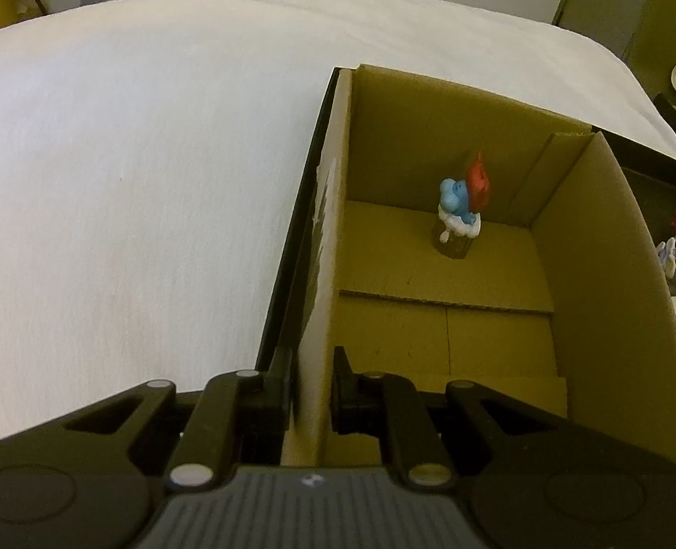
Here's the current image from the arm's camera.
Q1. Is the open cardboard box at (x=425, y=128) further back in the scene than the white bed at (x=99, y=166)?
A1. no

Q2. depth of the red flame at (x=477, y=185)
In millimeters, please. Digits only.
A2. 207

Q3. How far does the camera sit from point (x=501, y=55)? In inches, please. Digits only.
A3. 15.8

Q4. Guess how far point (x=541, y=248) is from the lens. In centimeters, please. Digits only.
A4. 24.9

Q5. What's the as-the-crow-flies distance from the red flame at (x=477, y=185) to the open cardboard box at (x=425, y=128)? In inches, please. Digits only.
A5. 1.6

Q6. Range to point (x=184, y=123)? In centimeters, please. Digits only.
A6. 29.8

